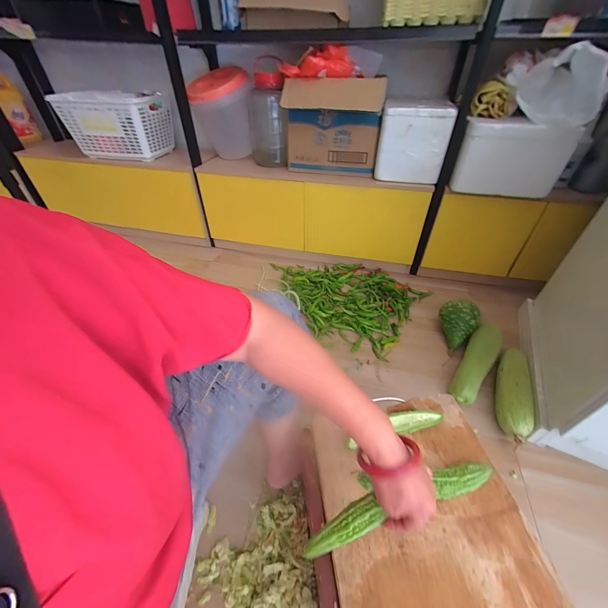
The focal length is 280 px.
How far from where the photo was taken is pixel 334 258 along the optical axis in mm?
1309

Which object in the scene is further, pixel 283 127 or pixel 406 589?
pixel 283 127

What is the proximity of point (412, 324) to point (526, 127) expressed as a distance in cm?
67.3

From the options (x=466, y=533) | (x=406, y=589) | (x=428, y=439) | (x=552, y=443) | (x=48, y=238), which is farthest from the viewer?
(x=552, y=443)

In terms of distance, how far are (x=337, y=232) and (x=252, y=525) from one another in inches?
41.27

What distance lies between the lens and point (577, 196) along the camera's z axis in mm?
922

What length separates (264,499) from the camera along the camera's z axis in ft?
2.086

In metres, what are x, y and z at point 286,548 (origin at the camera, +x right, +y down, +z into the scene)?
(-0.035, 0.488, 0.557)

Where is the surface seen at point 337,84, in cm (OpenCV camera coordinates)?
(11.2, -73.0, 92.8)

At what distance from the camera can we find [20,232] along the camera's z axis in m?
0.158

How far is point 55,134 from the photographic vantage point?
149.8cm

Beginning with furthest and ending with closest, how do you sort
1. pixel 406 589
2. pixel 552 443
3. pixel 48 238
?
pixel 552 443 → pixel 406 589 → pixel 48 238

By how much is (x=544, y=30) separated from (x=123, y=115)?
55.28 inches

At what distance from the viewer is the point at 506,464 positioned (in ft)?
2.240

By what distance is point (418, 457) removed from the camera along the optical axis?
1.078ft

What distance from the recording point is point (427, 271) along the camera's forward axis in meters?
1.218

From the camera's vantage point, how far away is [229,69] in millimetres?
1095

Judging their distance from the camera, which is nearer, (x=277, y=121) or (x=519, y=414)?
(x=519, y=414)

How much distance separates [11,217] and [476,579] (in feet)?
1.996

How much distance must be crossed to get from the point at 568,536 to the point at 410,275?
90.6 cm

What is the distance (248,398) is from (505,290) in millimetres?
1143

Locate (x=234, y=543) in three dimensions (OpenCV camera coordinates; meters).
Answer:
(-0.143, 0.497, 0.579)

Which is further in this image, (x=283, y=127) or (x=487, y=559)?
(x=283, y=127)
